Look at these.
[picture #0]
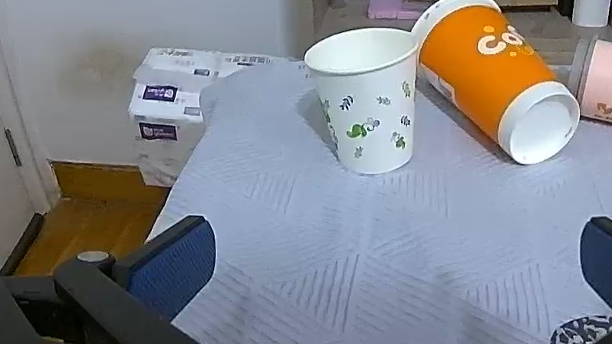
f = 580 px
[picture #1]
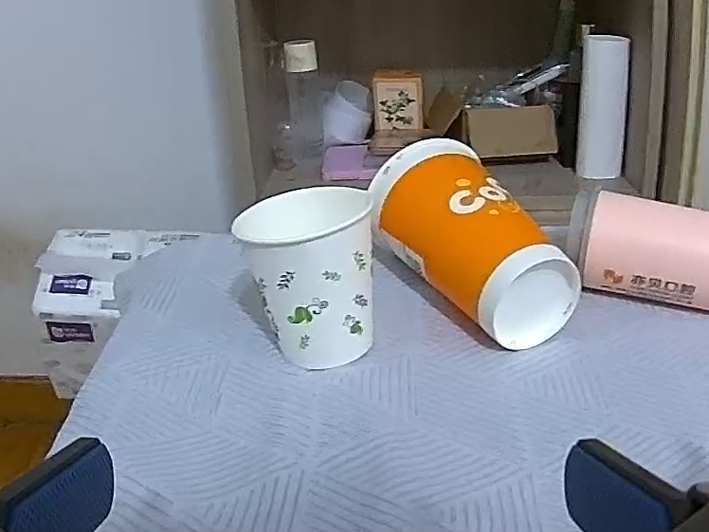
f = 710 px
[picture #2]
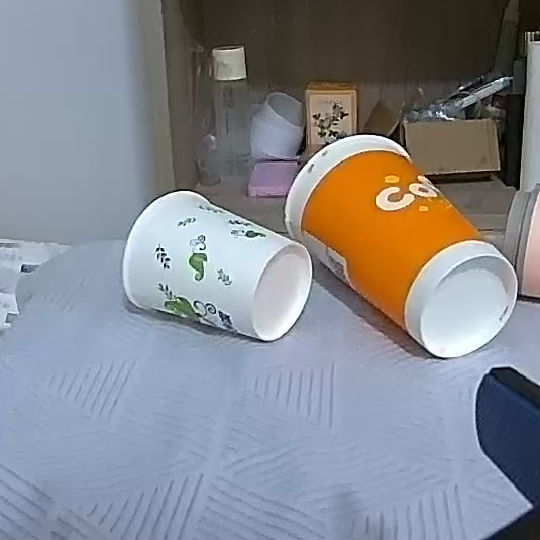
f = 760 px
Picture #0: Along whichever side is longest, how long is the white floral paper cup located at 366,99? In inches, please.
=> 4.0 in
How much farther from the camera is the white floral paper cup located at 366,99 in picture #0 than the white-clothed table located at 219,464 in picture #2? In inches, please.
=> 2.1 in
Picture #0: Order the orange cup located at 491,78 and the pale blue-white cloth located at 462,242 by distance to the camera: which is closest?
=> the pale blue-white cloth
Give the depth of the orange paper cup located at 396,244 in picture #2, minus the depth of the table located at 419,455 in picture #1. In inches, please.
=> 2.3 in
